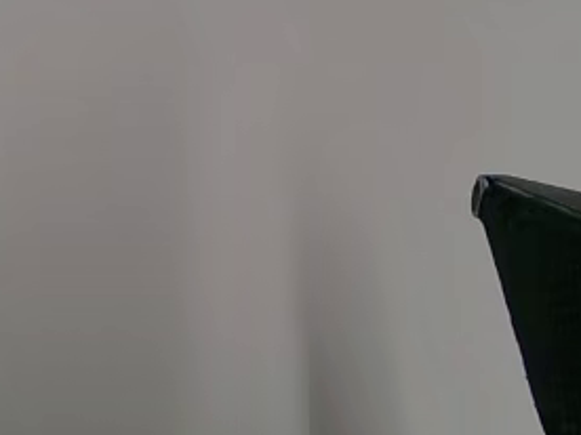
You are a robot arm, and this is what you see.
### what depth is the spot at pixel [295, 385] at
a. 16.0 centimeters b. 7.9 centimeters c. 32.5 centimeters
a

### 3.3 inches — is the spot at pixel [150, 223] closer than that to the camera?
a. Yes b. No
b

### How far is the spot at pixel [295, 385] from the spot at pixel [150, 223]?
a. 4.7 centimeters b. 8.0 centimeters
a

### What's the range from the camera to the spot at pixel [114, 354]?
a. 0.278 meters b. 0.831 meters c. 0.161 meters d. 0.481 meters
c

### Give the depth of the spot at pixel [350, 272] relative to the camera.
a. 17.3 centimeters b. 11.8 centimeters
a

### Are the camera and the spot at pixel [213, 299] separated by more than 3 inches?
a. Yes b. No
a

